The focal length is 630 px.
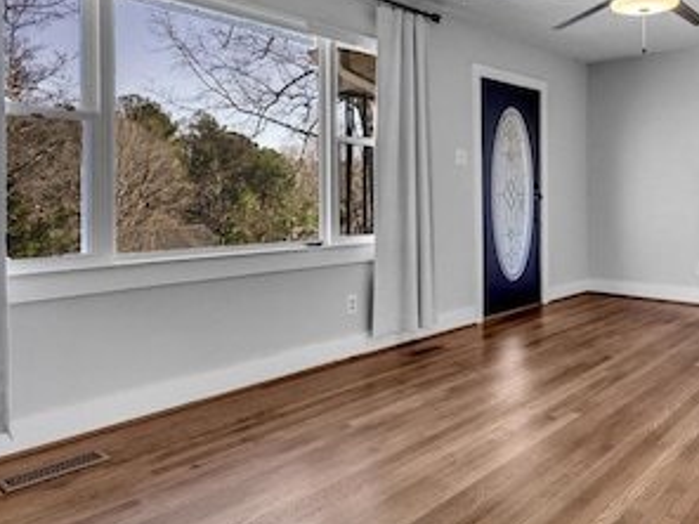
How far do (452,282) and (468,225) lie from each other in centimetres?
46

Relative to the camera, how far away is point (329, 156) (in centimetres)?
400

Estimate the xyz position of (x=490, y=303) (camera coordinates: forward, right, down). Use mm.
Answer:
(5188, 1189, 340)

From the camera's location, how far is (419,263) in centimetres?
431

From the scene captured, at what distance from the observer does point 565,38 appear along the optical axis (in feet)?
16.5

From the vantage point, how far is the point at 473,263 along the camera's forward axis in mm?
4939

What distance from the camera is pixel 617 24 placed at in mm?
4488

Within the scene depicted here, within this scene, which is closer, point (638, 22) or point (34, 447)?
point (34, 447)

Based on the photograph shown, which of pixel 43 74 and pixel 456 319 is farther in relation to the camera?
pixel 456 319

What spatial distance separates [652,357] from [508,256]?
6.01 feet

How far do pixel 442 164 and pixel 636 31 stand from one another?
201cm

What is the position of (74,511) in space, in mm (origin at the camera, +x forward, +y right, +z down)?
(2504, -873, 816)

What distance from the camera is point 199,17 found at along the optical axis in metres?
3.49

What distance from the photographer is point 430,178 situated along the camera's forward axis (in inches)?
174

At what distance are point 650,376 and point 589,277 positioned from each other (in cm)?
292

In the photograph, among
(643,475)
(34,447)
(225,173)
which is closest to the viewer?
(643,475)

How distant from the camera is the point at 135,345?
10.9 ft

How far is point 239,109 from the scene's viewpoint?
366 centimetres

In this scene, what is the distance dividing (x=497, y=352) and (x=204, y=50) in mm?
2517

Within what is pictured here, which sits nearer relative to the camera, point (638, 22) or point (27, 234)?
point (27, 234)

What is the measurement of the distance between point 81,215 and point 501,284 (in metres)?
3.28

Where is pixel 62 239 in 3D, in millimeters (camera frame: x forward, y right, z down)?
(3168, -1215, -124)

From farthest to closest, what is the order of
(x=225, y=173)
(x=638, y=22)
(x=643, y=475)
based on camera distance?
(x=638, y=22) > (x=225, y=173) > (x=643, y=475)
